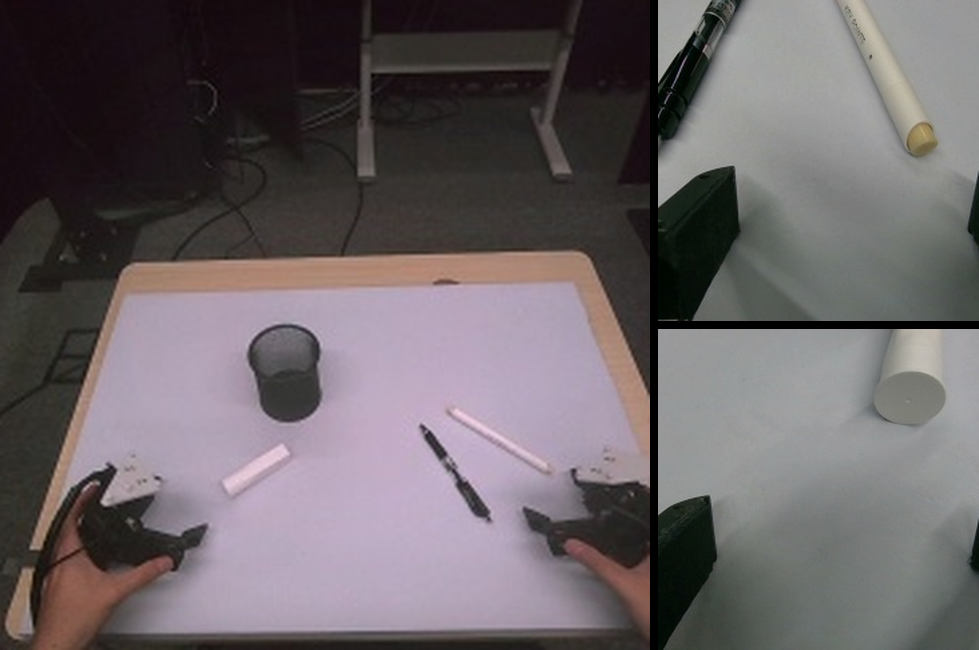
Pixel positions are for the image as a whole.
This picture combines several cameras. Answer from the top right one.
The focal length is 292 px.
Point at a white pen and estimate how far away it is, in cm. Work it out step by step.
Location: (885, 77)
Opposite edges: (874, 81), (899, 68)
Apparent span = √((899 − 874)² + (81 − 68)²) = 28 px
True span ≈ 1.1 cm
Distance = focal length × true span ÷ apparent span = 292 × 1.1 ÷ 28 = 11.5 cm
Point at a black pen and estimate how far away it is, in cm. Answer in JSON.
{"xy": [685, 70], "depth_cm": 12.5}
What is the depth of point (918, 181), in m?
0.111
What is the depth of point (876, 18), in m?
0.158
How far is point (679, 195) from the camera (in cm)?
6.8
